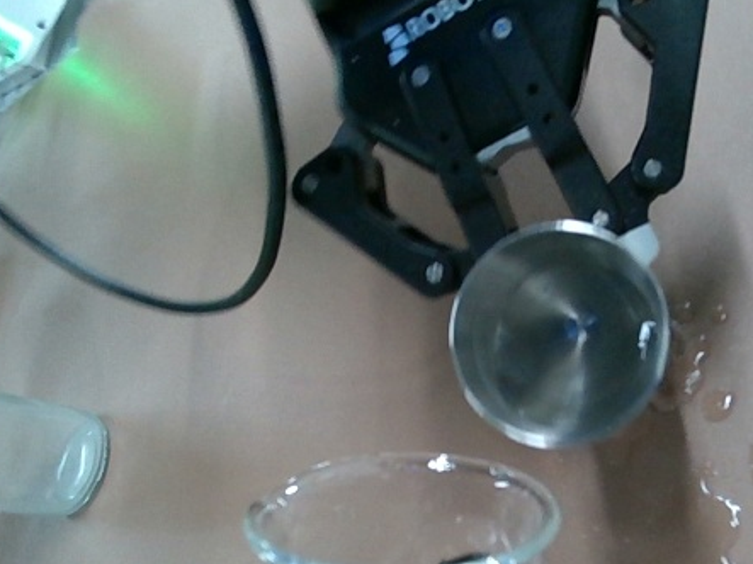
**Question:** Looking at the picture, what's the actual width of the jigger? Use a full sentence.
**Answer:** Width-wise, the jigger comes in at 55 millimeters.

